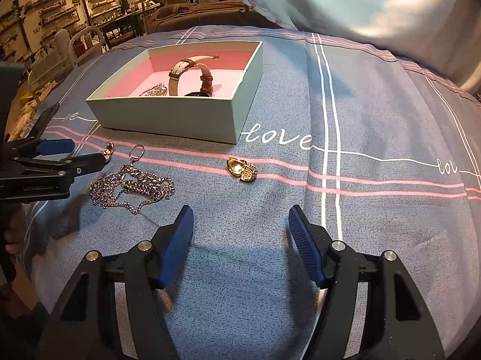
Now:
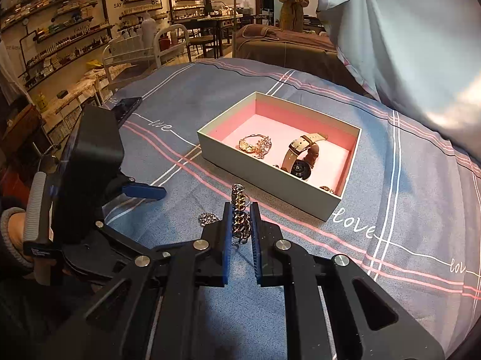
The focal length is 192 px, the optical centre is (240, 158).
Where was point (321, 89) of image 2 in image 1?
[226, 32]
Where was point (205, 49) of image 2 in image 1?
hidden
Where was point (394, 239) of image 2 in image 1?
[346, 147]
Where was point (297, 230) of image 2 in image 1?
[200, 163]
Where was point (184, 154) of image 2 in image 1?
[88, 131]
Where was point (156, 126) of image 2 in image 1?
[66, 119]
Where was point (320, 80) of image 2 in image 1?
[225, 27]
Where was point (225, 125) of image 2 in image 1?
[118, 88]
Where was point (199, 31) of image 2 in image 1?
[119, 31]
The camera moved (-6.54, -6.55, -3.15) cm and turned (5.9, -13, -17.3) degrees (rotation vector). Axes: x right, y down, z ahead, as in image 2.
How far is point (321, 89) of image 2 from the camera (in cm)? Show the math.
Same point in image 1: (226, 32)
Lens distortion: too large to triangulate
Depth by eye ≈ 42.4 cm
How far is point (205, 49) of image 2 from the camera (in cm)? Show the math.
Same point in image 1: hidden, so can't triangulate
Depth by eye ≈ 295.2 cm
